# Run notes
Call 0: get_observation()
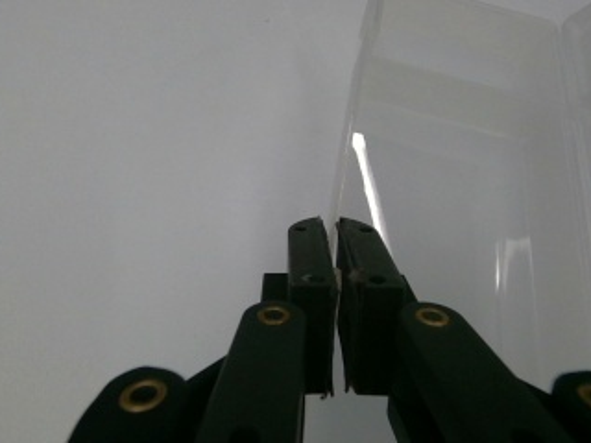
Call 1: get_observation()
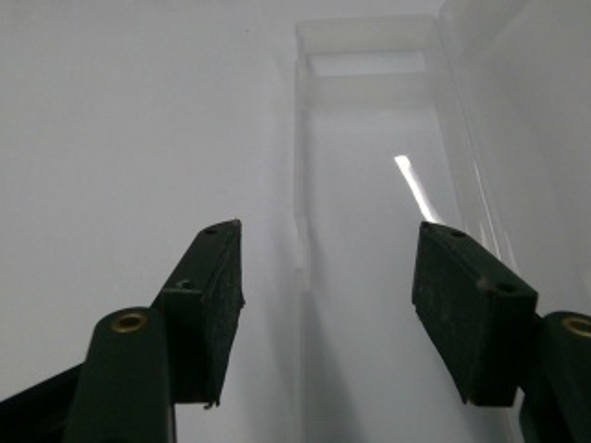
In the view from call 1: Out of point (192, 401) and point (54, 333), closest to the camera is point (192, 401).
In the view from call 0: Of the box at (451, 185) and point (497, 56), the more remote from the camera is point (497, 56).
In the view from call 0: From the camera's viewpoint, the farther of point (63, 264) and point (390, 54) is point (390, 54).
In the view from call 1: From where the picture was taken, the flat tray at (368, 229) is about seventeen centimetres away.
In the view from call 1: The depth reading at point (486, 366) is seven centimetres.
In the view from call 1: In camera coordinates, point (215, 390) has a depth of eight centimetres.
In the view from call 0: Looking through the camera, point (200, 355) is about thirteen centimetres away.
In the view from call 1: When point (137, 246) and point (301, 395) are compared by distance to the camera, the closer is point (301, 395).
